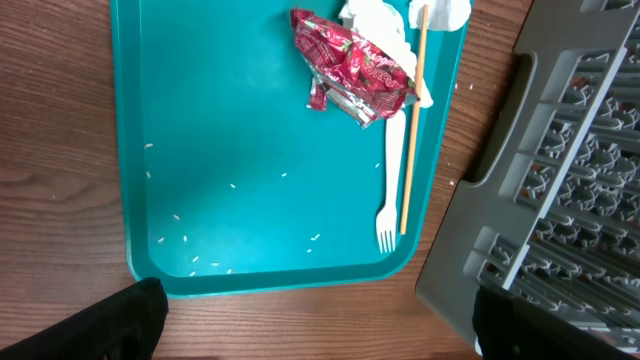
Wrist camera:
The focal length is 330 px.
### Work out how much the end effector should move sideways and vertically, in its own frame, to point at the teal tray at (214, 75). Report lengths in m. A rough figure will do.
Left by 0.09 metres and up by 0.03 metres

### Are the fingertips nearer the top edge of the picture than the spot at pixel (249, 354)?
Yes

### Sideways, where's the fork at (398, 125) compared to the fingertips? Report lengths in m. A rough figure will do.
Right by 0.08 metres

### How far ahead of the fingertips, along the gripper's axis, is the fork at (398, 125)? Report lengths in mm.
252 millimetres

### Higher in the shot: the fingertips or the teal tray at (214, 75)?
The teal tray at (214, 75)

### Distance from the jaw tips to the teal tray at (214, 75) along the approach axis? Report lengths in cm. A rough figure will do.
21 centimetres

